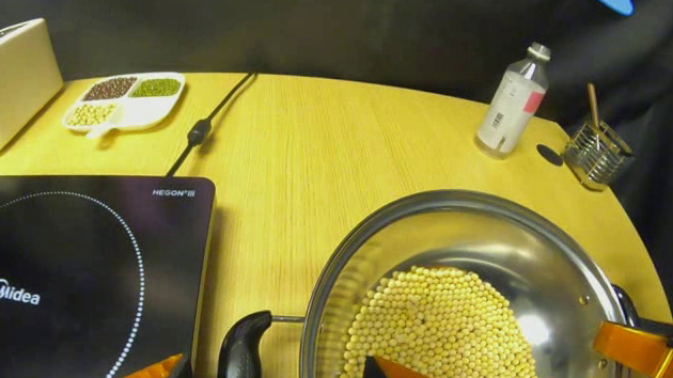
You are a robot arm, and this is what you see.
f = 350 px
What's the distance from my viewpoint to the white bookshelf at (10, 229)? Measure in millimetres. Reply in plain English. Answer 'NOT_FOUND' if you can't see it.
NOT_FOUND
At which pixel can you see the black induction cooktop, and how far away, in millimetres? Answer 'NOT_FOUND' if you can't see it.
(46, 292), 148 millimeters
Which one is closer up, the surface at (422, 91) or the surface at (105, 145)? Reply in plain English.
The surface at (105, 145), it seems.
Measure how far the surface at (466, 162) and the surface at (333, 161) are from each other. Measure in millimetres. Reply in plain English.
177 millimeters or so.
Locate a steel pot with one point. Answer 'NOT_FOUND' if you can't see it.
(451, 237)
